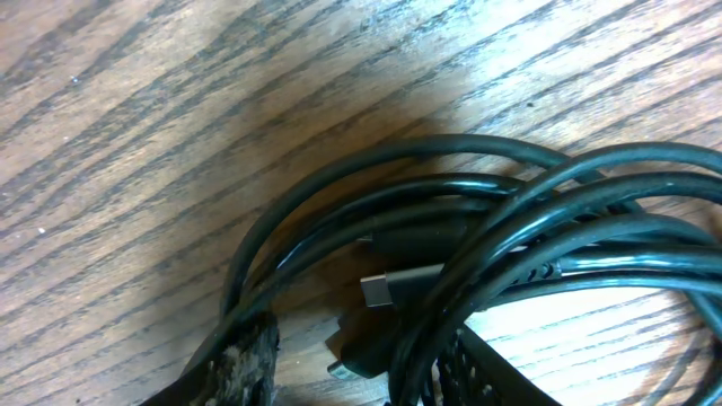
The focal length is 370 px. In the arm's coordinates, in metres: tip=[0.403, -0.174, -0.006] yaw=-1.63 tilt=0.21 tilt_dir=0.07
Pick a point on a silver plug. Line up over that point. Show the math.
Silver plug: at (389, 287)
Going straight down, the gripper lands at: (358, 333)
Offset right in the picture ≈ 0.008 m
Offset up in the picture ≈ 0.016 m
Picture right, in the arm's axes = (cos(yaw), sin(yaw)) = (cos(-1.63), sin(-1.63)) = (-0.059, -0.998)
Picture up, in the arm's axes = (-sin(yaw), cos(yaw)) = (0.998, -0.059)
Move = offset right × picture right + offset up × picture up = 0.008 × (-0.059, -0.998) + 0.016 × (0.998, -0.059) = (0.015, -0.009) m
Goal = tip + move = (0.403, -0.174) + (0.015, -0.009) = (0.418, -0.183) m
Distance to move = √(0.015² + (-0.009)²) = 0.017 m
Lined up before the move (within 0.02 m)? 0.017 < 0.02, so yes
